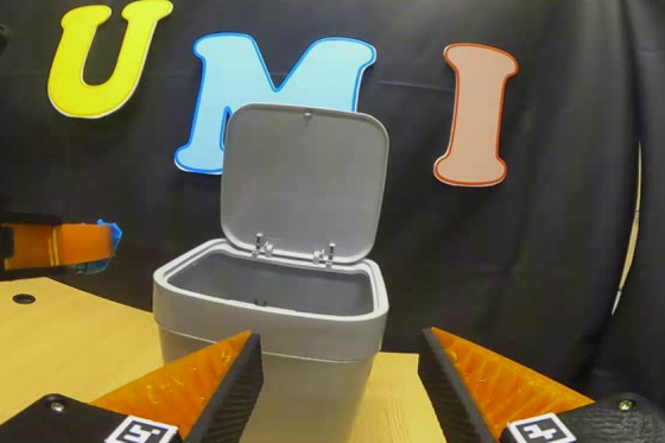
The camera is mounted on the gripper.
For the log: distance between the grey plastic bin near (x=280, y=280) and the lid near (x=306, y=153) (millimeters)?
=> Somewhere around 179 millimeters.
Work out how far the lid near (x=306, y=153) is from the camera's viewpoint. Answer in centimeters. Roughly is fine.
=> Somewhere near 42 centimeters.
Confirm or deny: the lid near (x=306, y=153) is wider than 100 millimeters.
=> yes
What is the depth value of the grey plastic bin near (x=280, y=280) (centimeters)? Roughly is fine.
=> Maybe 44 centimeters.
